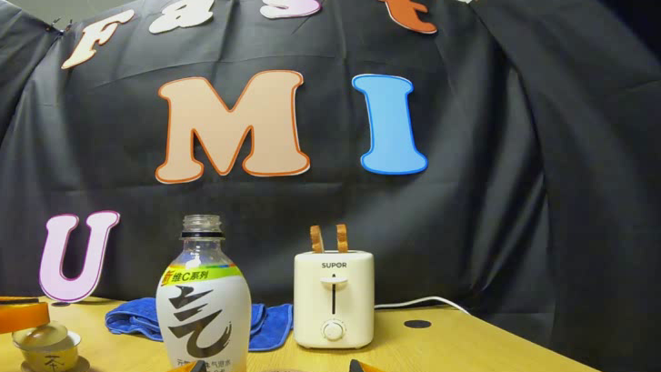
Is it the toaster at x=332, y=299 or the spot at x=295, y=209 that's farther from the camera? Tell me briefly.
Farther: the spot at x=295, y=209
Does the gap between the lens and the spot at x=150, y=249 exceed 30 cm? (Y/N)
Y
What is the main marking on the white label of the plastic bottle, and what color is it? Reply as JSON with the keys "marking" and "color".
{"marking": "large brush-style Chinese character", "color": "black"}
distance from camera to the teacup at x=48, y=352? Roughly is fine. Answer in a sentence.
I'd say 16 cm.
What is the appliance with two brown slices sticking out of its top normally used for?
It is normally used for toasting slices of bread.
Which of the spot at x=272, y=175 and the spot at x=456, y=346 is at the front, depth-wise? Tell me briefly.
The spot at x=456, y=346, I think.
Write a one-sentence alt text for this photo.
An open plastic bottle and a small cream kitchen appliance stand on a wooden table in front of a black cloth decorated with colorful letters.
